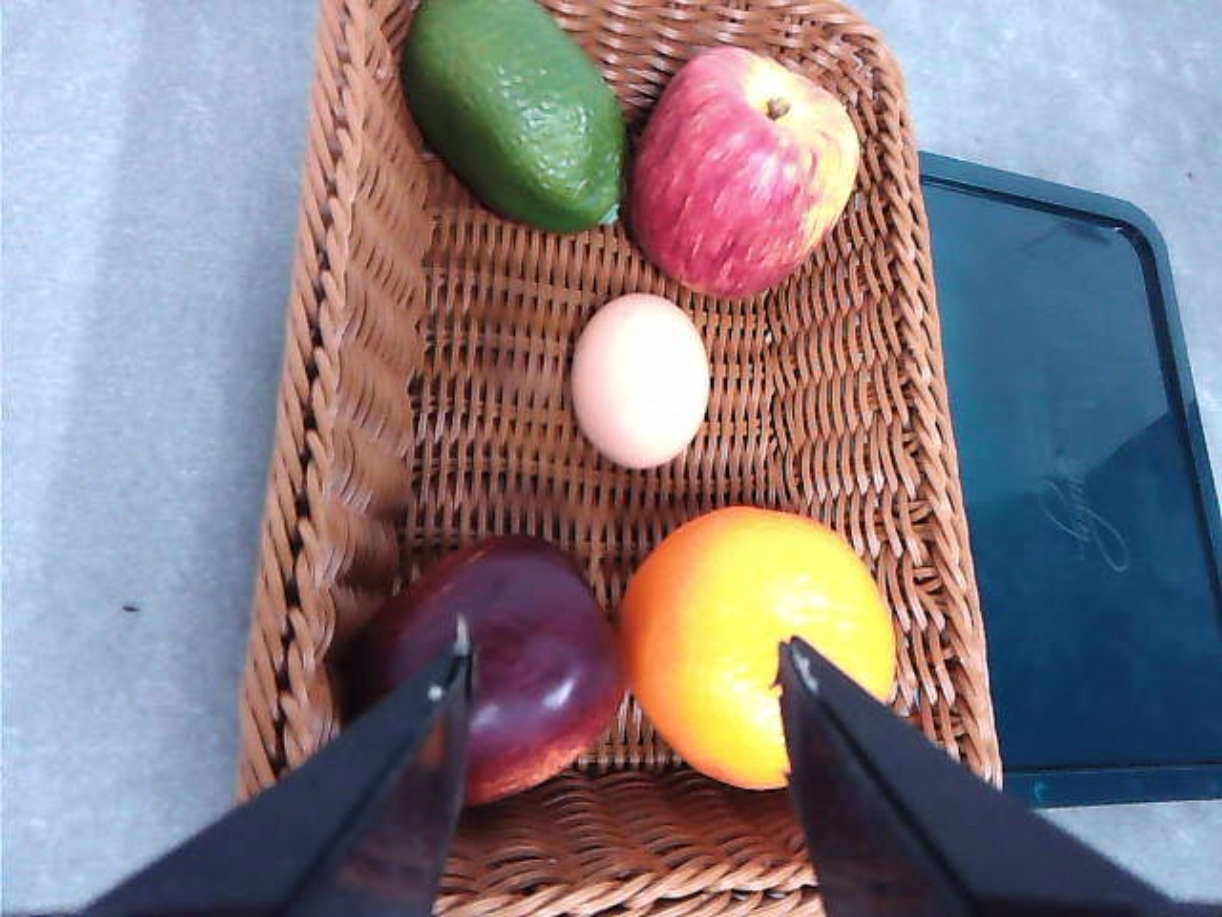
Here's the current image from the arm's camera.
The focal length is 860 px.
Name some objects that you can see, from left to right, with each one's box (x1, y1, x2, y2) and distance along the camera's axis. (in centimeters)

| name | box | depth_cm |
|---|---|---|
| brown wicker basket | [241, 0, 1001, 917] | 27.4 |
| dark purple fruit | [351, 537, 624, 804] | 20.5 |
| green avocado | [403, 0, 626, 231] | 26.2 |
| white egg | [571, 294, 710, 468] | 26.2 |
| orange fruit | [621, 506, 895, 789] | 22.8 |
| red yellow apple | [630, 46, 859, 298] | 26.1 |
| dark blue tray | [922, 155, 1222, 806] | 37.2 |

